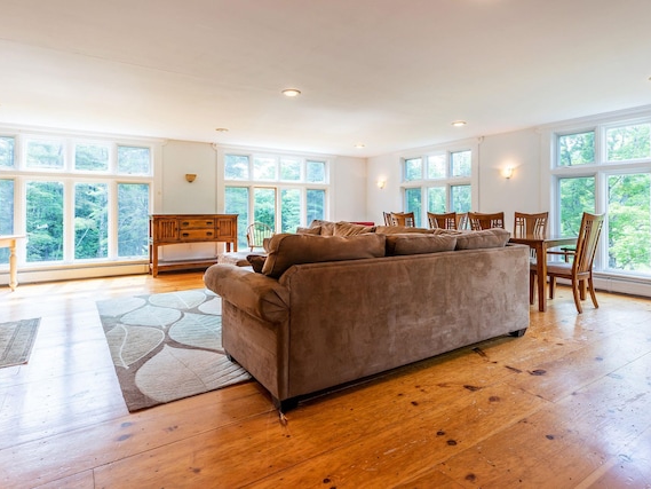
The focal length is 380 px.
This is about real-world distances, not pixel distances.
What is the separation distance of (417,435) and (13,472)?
5.56 ft

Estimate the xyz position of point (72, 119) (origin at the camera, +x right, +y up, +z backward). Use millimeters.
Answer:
(-3444, 1697, -5095)

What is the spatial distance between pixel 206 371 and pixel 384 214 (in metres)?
5.24

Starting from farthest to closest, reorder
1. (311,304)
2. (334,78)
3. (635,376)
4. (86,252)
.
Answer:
1. (86,252)
2. (334,78)
3. (635,376)
4. (311,304)

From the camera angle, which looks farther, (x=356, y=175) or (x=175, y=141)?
(x=356, y=175)

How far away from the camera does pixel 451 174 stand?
7026 mm

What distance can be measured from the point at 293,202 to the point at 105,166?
3499 mm

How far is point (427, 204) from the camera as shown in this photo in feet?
24.7

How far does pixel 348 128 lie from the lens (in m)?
5.70

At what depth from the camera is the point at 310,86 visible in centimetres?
378

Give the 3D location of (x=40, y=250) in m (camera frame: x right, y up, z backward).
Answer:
(-4.39, -0.09, -5.76)

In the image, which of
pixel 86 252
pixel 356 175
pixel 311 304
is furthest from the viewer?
pixel 356 175

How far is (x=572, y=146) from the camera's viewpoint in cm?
537

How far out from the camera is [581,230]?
3.70m

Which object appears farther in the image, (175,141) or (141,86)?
(175,141)

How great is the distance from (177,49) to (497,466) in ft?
11.0

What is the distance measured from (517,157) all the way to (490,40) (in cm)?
358

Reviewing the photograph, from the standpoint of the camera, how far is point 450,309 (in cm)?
262

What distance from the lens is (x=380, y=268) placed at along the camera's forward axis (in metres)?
2.26

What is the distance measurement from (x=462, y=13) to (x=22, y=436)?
11.0 feet

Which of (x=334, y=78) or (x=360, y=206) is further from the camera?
(x=360, y=206)

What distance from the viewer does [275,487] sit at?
1412 millimetres

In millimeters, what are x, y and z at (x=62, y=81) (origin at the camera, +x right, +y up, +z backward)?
(-2533, 1563, -3600)
